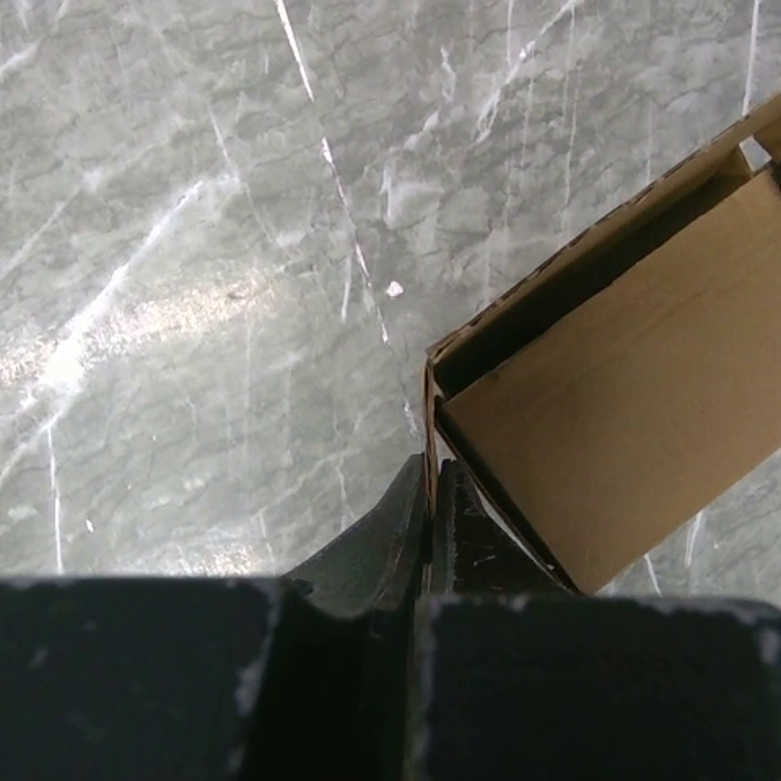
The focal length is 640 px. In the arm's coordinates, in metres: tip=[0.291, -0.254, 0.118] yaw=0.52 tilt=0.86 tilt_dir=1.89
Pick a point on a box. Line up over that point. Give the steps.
Box: at (702, 324)
Where the gripper would land: (392, 426)
Error right in the picture: about 0.067 m
Error up in the picture: about 0.036 m
Picture right, in the arm's axes = (cos(yaw), sin(yaw)) = (cos(0.52), sin(0.52)) = (0.868, 0.497)
Picture up, in the arm's axes = (-sin(yaw), cos(yaw)) = (-0.497, 0.868)
Move = error right * picture right + error up * picture up = 0.067 * (0.868, 0.497) + 0.036 * (-0.497, 0.868) = (0.040, 0.065) m
New position = tip + move = (0.291, -0.254) + (0.040, 0.065) = (0.331, -0.189) m
Length of the move = sqrt(0.040^2 + 0.065^2) = 0.076 m
Lined up before moving (within 0.02 m)? 0.076 >= 0.02, so no
